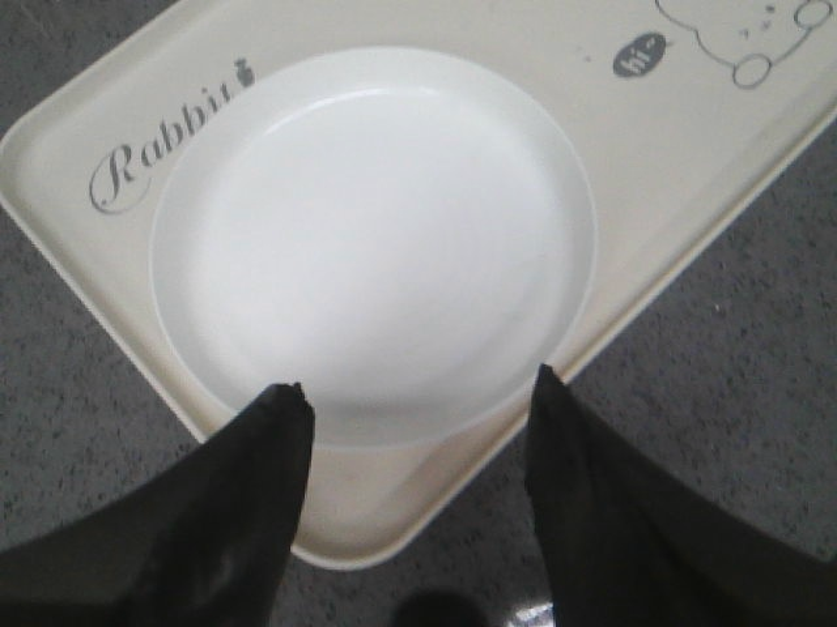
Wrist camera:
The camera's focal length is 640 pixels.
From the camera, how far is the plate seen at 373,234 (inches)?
11.1

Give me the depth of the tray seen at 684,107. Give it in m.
0.296

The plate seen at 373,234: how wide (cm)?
18.3

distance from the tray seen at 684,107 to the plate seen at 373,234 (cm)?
15.4

